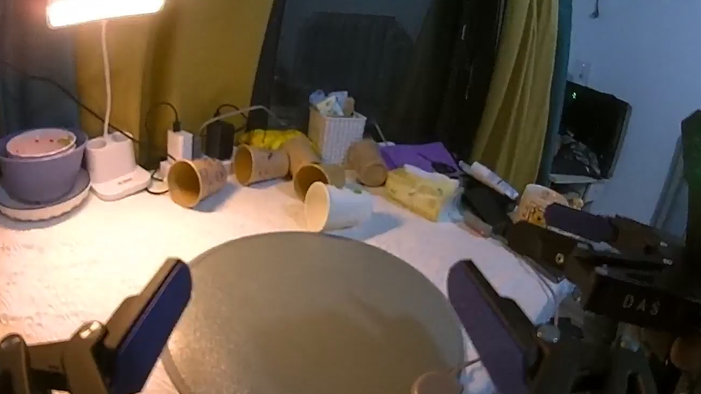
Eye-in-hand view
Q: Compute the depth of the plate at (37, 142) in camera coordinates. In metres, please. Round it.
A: roughly 0.39 m
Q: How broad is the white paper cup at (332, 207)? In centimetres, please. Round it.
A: roughly 6 cm
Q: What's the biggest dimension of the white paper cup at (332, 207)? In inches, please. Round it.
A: roughly 4 in
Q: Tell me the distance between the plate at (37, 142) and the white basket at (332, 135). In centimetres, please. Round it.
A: roughly 57 cm
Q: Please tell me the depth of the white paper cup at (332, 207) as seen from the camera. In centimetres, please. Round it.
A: roughly 45 cm
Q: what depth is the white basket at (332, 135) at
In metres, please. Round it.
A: roughly 0.69 m
